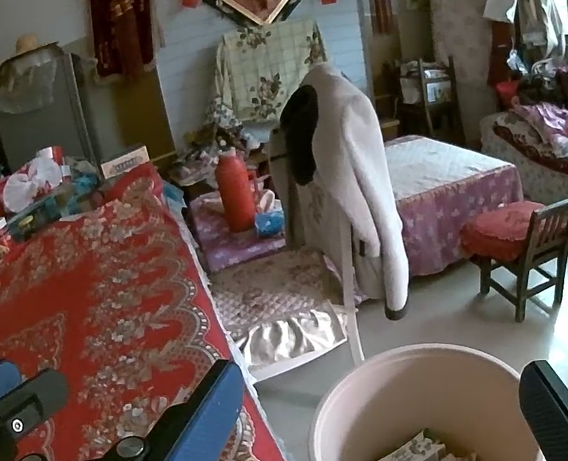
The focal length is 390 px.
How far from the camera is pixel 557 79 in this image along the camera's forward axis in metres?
2.04

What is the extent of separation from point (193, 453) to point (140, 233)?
2.954ft

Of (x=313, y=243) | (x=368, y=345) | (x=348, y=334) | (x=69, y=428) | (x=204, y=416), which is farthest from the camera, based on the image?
(x=368, y=345)

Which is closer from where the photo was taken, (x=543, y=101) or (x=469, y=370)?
(x=469, y=370)

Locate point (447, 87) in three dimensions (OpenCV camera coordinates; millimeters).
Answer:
(1358, -1285, 3055)

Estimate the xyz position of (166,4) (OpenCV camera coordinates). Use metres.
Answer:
(-0.968, -1.678, 2.513)

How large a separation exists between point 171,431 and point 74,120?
230.7cm

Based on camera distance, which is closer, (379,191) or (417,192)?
(379,191)

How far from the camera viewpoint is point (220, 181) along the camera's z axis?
58.88 inches

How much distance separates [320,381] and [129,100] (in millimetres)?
2400

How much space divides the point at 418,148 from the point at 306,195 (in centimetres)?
129.5

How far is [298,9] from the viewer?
285.4cm

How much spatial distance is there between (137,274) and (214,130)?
2.23 m

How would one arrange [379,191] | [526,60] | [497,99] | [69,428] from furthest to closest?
[497,99], [526,60], [379,191], [69,428]

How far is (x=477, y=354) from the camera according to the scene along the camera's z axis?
1.404 ft

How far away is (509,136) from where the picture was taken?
2207 millimetres

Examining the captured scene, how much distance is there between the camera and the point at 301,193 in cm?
121.0

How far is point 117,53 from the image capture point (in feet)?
8.20

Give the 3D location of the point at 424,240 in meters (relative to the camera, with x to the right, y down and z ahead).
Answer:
(0.613, 0.040, 1.645)

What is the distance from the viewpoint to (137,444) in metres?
0.08

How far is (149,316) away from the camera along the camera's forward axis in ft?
2.00

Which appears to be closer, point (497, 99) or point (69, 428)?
point (69, 428)

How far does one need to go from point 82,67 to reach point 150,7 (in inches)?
27.08
